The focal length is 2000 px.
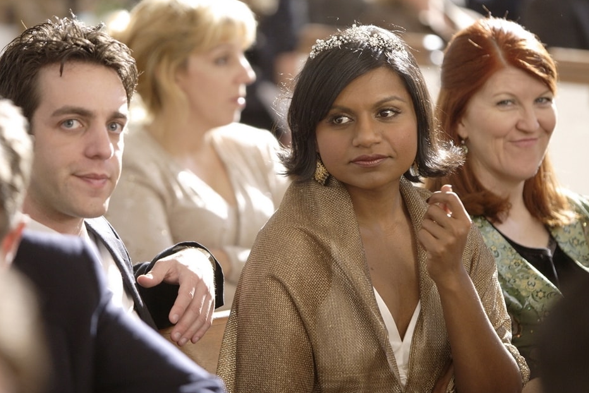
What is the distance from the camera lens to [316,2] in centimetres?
1396

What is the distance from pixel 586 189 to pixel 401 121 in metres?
5.28

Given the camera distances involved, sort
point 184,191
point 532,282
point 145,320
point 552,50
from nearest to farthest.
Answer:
point 145,320
point 532,282
point 184,191
point 552,50

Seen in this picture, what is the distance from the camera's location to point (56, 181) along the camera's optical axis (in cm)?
415

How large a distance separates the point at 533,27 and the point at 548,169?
184 inches

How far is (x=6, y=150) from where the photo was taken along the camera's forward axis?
2533mm

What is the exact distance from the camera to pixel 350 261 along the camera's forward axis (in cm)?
422

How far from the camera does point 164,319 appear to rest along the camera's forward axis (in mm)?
4355

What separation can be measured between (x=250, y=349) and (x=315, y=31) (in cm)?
748

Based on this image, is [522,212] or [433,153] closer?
[433,153]

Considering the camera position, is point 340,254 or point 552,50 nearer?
point 340,254

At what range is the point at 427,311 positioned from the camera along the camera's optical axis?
14.3 feet

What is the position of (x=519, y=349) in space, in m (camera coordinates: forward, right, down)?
(5.12, 0.58, 0.39)

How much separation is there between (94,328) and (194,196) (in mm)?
3690

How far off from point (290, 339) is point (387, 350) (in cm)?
21

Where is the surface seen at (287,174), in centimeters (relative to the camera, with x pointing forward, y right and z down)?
(450, -1, -5)

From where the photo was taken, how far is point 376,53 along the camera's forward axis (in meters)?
4.39

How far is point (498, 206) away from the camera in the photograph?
5357 mm

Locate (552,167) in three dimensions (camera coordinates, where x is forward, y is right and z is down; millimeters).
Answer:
(5777, 743, -83)

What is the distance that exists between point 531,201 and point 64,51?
1.83m

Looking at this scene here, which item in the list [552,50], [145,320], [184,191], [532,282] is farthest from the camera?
[552,50]

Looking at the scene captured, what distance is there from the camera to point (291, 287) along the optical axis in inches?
162
